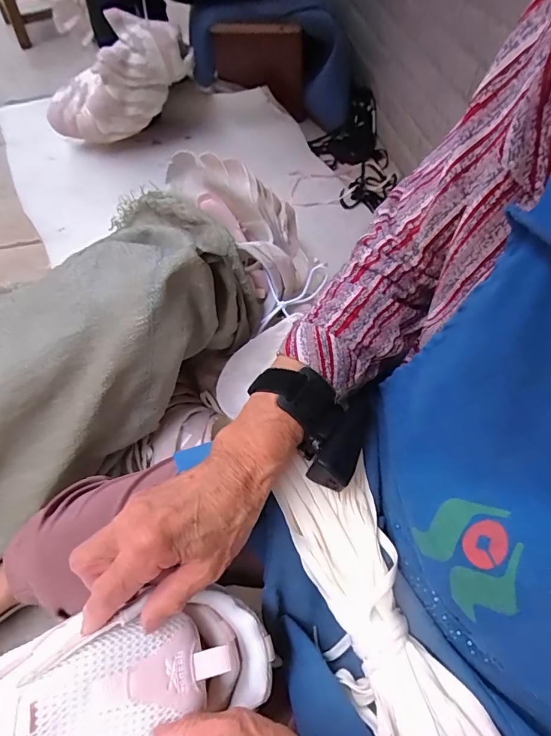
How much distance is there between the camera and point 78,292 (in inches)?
20.23

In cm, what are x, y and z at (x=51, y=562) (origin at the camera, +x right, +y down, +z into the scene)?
(-15.7, 13.7, 29.5)

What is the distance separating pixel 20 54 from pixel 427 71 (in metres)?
1.809

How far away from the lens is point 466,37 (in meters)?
0.934

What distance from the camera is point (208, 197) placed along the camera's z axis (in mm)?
764

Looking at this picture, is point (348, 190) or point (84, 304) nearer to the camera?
point (84, 304)

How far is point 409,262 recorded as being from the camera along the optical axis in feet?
0.980

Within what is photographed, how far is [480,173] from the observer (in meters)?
0.237

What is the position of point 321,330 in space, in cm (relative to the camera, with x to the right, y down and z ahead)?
(3.4, -2.6, 30.6)

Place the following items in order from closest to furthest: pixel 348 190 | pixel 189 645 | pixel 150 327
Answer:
pixel 189 645 → pixel 150 327 → pixel 348 190

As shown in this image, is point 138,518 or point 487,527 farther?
point 138,518

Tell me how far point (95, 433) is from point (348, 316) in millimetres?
364

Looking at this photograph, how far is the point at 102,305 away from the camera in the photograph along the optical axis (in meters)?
0.509

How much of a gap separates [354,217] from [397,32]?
44.1cm

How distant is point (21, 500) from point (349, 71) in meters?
1.392

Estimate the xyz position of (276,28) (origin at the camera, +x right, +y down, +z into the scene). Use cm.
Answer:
(0.7, -92.6, 123.5)

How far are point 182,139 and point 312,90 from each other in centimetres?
42.7

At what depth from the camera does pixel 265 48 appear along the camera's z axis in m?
1.282

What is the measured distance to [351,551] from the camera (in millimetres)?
302

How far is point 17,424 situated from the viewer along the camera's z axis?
520 millimetres

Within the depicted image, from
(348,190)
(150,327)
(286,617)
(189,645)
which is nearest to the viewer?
(189,645)

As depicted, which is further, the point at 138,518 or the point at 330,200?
the point at 330,200

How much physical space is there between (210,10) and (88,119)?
0.446 m
